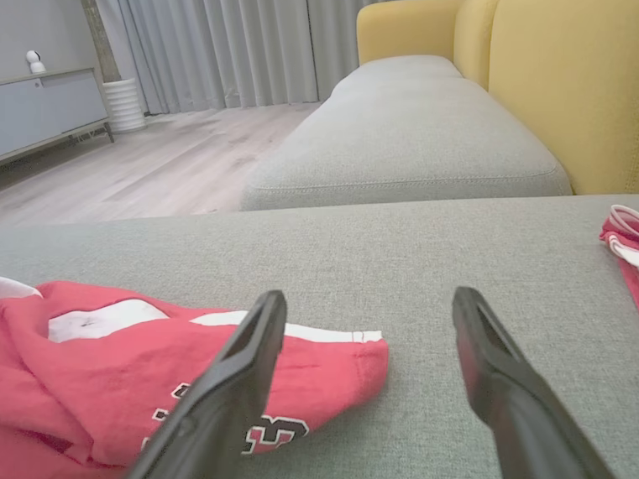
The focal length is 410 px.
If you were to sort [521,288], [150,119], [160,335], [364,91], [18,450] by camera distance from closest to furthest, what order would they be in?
1. [18,450]
2. [160,335]
3. [521,288]
4. [364,91]
5. [150,119]

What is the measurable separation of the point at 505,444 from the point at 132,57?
14.640ft

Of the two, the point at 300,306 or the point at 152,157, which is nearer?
the point at 300,306

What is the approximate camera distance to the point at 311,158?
0.75 m

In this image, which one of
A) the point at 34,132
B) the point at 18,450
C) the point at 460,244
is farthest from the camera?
the point at 34,132

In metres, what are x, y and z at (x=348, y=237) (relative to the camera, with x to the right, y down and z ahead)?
(0.027, -0.001, 0.380)

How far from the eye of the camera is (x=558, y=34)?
766 millimetres

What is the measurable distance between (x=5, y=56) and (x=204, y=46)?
1526 millimetres

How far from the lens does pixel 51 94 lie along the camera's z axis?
267.4 cm

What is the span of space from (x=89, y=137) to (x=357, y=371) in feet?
12.36

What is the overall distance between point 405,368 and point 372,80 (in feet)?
5.22

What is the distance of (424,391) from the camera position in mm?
212

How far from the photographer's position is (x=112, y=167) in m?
2.49

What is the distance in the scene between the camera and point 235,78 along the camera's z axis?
12.758ft

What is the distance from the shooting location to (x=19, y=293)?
0.26m

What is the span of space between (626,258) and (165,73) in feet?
14.10

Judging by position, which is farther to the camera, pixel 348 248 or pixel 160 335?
pixel 348 248

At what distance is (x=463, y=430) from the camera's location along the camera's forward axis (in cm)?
18.9

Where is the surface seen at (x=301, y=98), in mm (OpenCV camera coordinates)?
(-148, -1268, 3870)

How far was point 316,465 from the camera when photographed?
188 millimetres

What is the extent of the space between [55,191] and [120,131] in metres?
1.41

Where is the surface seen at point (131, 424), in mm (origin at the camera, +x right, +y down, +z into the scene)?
(-72, 71, 161)

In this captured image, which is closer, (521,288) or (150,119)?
(521,288)
